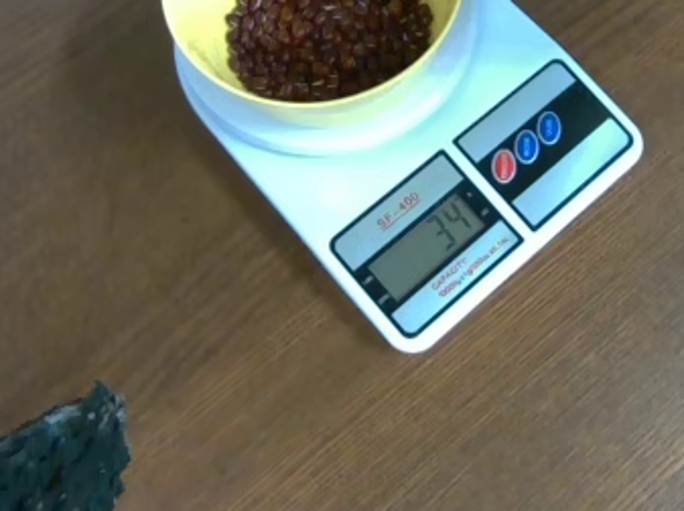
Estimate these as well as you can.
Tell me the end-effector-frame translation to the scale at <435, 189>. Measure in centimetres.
0.1cm left, 5.1cm down and 20.0cm forward
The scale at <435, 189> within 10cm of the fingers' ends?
no
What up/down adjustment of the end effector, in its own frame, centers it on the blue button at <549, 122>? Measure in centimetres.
2.8cm down
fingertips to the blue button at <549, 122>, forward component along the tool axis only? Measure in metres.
around 0.225m
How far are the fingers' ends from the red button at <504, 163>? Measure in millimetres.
around 217mm
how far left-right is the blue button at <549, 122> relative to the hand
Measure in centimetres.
5.2cm right
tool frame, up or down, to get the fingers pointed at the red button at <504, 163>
down
